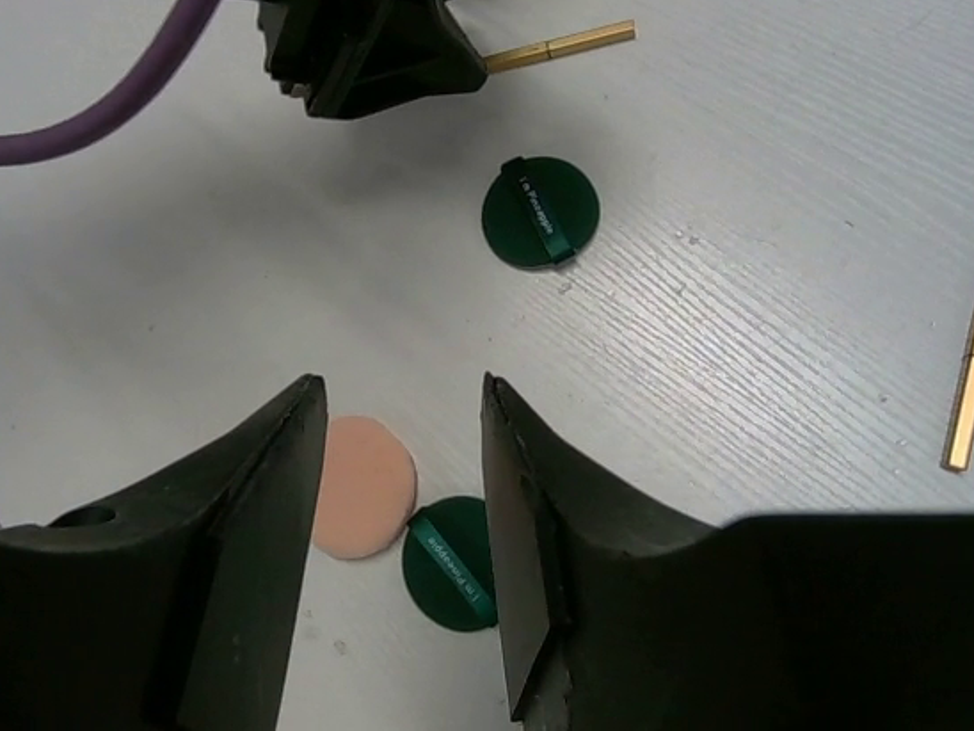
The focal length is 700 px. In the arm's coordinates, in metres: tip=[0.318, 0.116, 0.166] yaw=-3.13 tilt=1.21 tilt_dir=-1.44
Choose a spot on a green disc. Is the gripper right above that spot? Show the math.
Green disc: at (445, 561)
Where the gripper would land: (532, 461)
Error right in the image ≈ -0.034 m
Error up in the image ≈ -0.040 m
Image right, in the arm's axes = (cos(yaw), sin(yaw)) = (cos(-3.13), sin(-3.13)) = (-1.000, -0.012)
Image up, in the arm's axes = (-sin(yaw), cos(yaw)) = (0.012, -1.000)
Move = error right × image right + error up × image up = -0.034 × (-1.000, -0.012) + (-0.040) × (0.012, -1.000) = (0.034, 0.040) m
Goal = tip + move = (0.318, 0.116) + (0.034, 0.040) = (0.352, 0.156) m
Length of the move = √(0.034² + 0.040²) = 0.052 m
Lined up (within 0.02 m)? 0.052 ≥ 0.02, so no
